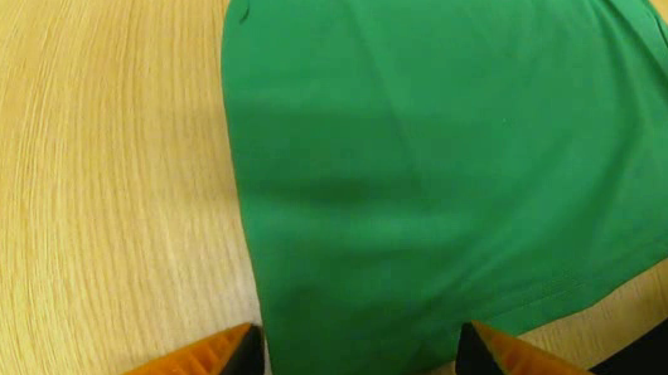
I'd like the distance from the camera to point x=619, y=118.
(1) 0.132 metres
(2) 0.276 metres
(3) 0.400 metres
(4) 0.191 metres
4
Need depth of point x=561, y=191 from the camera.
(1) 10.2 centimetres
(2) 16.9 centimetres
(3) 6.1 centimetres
2
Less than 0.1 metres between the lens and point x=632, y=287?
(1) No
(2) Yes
1
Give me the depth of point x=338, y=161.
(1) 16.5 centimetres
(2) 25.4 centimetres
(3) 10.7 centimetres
1
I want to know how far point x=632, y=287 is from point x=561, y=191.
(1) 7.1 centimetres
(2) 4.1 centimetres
1
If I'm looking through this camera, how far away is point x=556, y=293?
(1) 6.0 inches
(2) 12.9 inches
1
